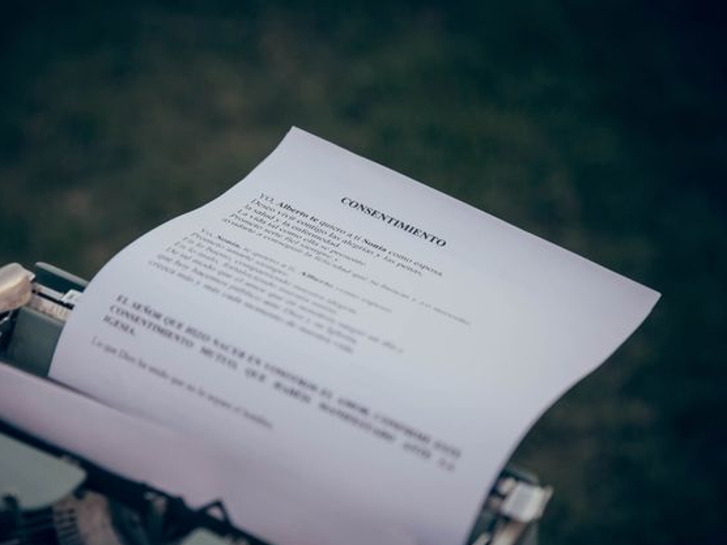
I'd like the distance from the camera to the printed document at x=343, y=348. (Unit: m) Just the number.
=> 0.52
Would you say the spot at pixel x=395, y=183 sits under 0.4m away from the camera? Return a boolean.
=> False
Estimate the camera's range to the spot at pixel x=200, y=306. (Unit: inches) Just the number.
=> 21
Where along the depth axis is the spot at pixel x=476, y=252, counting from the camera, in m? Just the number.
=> 0.58
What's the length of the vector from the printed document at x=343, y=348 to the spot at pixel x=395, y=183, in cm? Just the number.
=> 12
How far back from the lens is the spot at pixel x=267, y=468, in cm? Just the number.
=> 50
